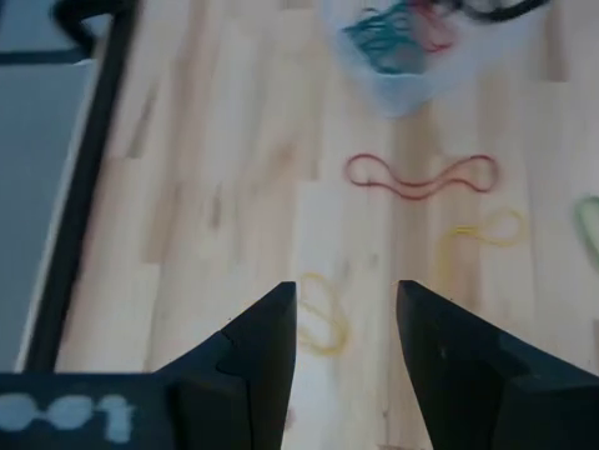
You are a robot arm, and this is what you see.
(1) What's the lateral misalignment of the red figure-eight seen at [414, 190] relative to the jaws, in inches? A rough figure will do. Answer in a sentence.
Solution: The lateral shift required before the jaws line up with the red figure-eight seen at [414, 190] is 3 inches to the right.
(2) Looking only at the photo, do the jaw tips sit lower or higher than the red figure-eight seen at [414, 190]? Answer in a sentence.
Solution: The jaw tips are lower in the photo.
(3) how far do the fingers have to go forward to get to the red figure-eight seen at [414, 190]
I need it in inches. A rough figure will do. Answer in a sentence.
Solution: In the gripper's forward direction, the gap from the tips to the red figure-eight seen at [414, 190] measures 11 inches.
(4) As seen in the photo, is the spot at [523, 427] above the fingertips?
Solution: No.
